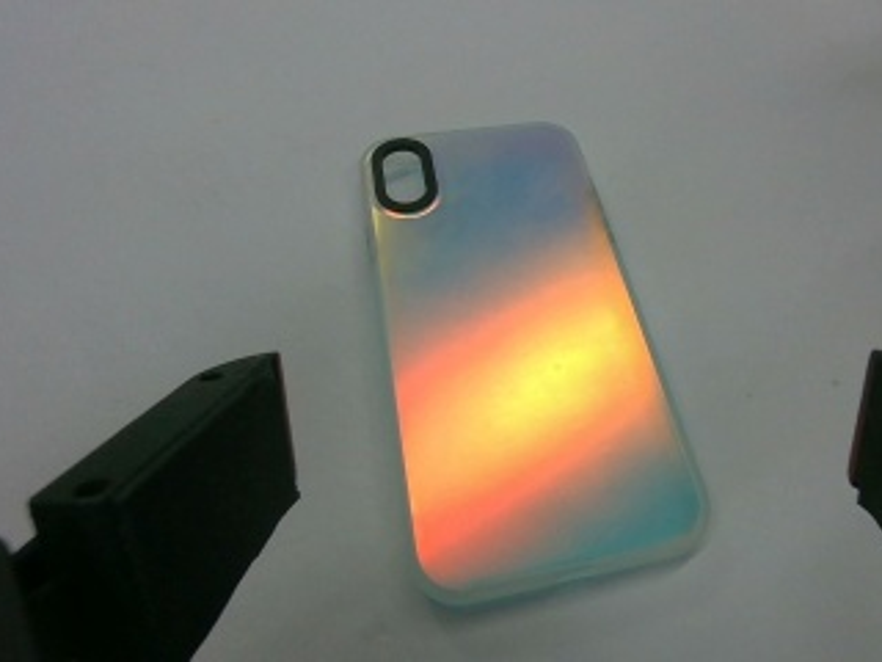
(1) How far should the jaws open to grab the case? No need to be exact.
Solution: 8cm
